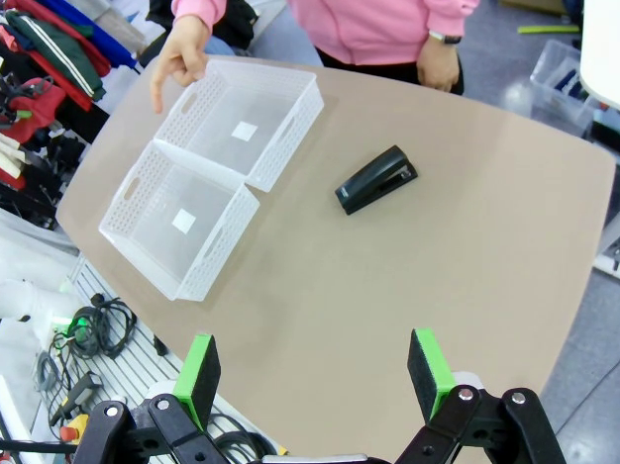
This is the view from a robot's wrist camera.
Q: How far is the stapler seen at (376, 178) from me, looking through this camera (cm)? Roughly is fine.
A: 48 cm.
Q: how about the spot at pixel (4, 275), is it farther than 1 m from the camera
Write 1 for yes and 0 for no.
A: 1
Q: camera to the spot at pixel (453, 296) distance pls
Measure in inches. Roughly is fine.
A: 17 in.
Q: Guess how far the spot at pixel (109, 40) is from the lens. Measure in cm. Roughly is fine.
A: 163 cm or so.
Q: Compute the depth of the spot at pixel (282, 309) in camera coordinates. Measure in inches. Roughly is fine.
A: Looks like 20 in.
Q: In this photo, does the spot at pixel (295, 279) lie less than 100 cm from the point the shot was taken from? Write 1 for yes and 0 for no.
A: 1
